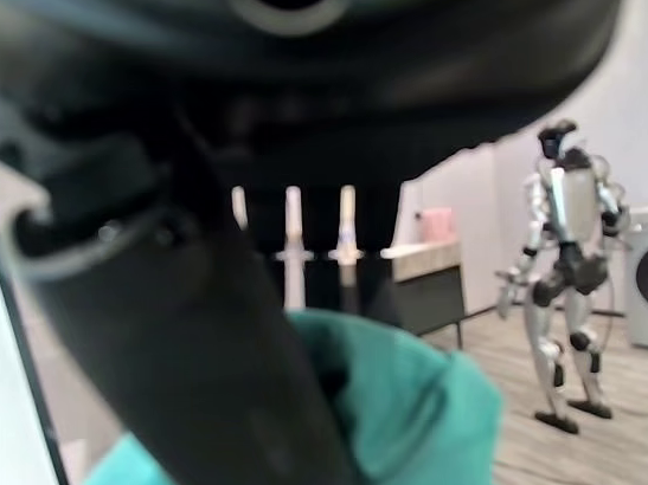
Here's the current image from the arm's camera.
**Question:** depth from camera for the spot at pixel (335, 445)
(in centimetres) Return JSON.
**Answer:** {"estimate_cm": 7}

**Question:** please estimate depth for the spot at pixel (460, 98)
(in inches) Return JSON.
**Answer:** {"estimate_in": 2}

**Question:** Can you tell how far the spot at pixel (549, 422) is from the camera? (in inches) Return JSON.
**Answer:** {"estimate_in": 51}

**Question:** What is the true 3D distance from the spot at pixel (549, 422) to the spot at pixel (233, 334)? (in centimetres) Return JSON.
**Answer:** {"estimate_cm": 161}

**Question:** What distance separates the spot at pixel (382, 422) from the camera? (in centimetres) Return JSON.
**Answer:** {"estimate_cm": 8}

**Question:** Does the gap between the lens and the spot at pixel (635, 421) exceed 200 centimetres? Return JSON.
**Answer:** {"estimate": false}

